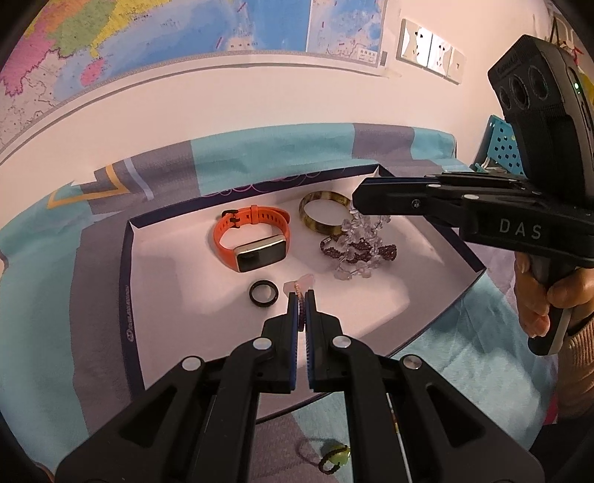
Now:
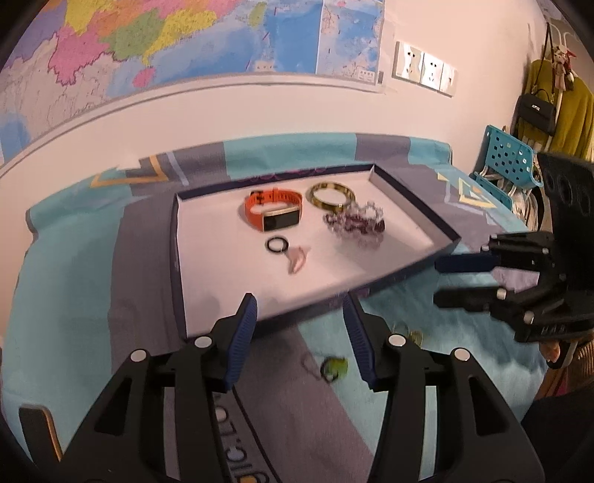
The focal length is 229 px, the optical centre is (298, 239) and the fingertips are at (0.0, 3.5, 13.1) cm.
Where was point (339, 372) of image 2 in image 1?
[340, 462]
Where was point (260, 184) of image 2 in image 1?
[234, 199]
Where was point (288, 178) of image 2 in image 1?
[271, 189]
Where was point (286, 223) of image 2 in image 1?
[269, 259]
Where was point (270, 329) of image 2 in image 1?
[259, 419]
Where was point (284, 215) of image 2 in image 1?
[266, 249]
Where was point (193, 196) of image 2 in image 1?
[151, 222]
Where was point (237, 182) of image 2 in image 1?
[206, 199]
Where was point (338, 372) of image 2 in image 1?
[339, 462]
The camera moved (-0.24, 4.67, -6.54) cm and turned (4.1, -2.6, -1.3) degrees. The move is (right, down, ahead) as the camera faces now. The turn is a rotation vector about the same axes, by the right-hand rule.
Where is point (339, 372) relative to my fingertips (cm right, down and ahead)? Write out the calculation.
In image 1: (340, 462)
Lens distortion: too large to triangulate
Depth by eye ≈ 14.2 cm
Right of the camera ≈ 2.9 cm
Down from the camera ≈ 9.5 cm
Offset = (right, down, depth) − fingertips = (2.9, 9.5, 14.2) − (0.0, 3.5, 13.1) = (2.9, 6.0, 1.1) cm
If I closed now, would that point be between the fingertips? no
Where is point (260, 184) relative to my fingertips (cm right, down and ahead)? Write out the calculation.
In image 1: (234, 199)
Lens distortion: small
Without the rotation = (234, 199) rotated by (-4.1, 2.6, 1.3) degrees = (246, 215)
Parallax in y = 215 − 184 = 31 px
Pixels from centre = 215 − 239 = -24 px
Depth = (focal length × move down − pixels from centre × move ahead) / parallax = (229 × 4.67 − (-24) × (-6.54)) / 31 = (1069.43 − 156.96) / 31 = 912.47 / 31 = 29.4 cm
Right of the camera ≈ -5.2 cm
Down from the camera ≈ -7.4 cm
Offset = (right, down, depth) − fingertips = (-5.2, -7.4, 29.4) − (0.0, 3.5, 13.1) = (-5.2, -10.9, 16.3) cm
If I closed now, would that point be between the fingertips? no
